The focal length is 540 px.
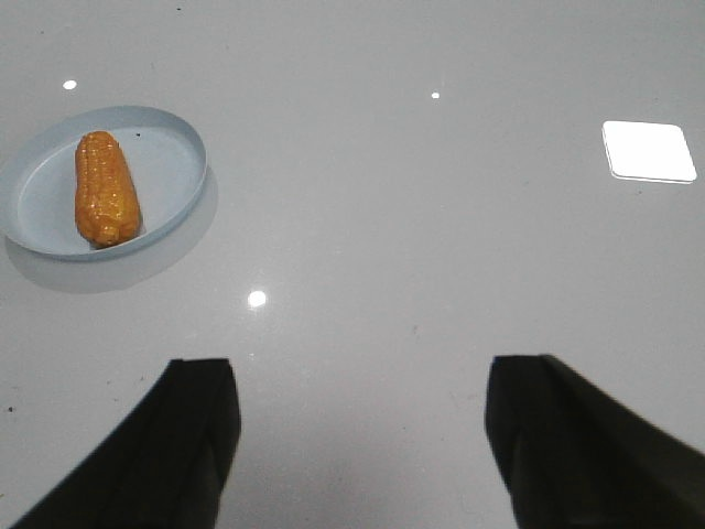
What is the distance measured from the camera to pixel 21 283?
44.0cm

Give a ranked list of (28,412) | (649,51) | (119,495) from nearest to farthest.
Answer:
(119,495)
(28,412)
(649,51)

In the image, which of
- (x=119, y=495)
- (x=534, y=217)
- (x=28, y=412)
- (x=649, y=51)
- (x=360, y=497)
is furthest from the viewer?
(x=649, y=51)

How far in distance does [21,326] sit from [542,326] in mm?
393

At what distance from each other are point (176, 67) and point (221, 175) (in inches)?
7.31

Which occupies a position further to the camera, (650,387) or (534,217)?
(534,217)

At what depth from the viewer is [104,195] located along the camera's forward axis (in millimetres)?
444

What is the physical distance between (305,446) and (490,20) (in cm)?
54.6

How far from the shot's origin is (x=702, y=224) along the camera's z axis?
464mm

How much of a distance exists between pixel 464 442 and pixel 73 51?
0.600 m

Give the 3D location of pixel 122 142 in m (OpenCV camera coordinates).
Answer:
(-0.222, -0.107, 0.537)

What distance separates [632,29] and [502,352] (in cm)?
47.3

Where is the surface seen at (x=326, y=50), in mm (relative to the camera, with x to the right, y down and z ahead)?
(-26, -232, 628)

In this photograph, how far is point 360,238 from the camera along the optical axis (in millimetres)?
459

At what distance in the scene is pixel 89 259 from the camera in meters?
0.448

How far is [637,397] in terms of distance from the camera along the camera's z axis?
0.374m

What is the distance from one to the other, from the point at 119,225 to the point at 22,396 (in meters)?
0.141

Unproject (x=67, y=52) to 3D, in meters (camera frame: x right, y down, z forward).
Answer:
(-0.325, -0.230, 0.633)

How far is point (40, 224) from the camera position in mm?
475

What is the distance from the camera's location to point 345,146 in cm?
53.0

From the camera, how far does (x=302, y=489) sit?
13.42 inches

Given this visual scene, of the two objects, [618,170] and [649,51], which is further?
[649,51]

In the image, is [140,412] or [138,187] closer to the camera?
[140,412]
